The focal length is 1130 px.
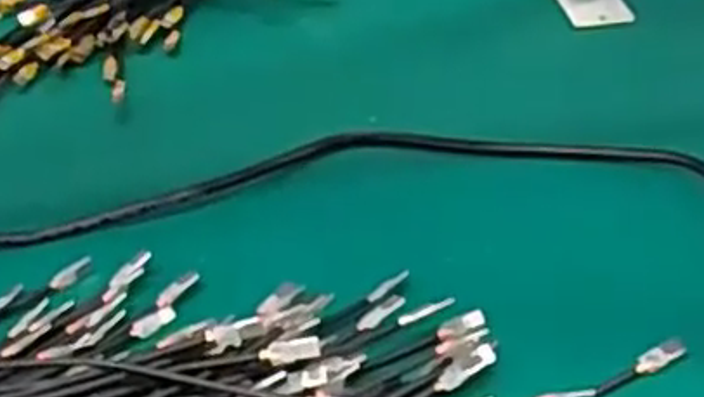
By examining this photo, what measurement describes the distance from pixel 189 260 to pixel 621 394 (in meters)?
0.21

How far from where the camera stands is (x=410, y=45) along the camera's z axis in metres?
0.74

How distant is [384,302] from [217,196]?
0.413 ft

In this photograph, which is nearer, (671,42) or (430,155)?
(430,155)

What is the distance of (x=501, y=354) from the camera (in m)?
0.49

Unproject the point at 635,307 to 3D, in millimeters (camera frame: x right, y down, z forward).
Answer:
(125, 48, 510)

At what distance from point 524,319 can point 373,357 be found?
0.231ft

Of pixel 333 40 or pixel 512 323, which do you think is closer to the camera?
pixel 512 323

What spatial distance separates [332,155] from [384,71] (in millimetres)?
135

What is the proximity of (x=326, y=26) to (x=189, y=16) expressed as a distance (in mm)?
94

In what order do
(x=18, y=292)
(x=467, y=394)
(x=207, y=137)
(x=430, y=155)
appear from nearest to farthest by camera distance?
(x=467, y=394), (x=18, y=292), (x=430, y=155), (x=207, y=137)

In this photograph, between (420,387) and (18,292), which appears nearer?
(420,387)

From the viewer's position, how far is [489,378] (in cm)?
47.5

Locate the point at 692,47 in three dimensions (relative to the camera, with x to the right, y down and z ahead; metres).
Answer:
(0.215, -0.096, 0.721)

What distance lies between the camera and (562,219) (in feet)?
1.85

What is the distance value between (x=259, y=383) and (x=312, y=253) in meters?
0.11

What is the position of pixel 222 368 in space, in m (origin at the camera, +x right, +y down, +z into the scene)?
(-0.053, 0.070, 0.468)

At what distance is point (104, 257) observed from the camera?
562 mm

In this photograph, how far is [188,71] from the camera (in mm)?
721

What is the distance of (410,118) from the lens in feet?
2.32

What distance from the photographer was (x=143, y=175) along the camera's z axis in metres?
0.67

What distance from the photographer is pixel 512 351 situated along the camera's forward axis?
1.599ft

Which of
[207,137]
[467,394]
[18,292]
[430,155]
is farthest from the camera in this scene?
[207,137]
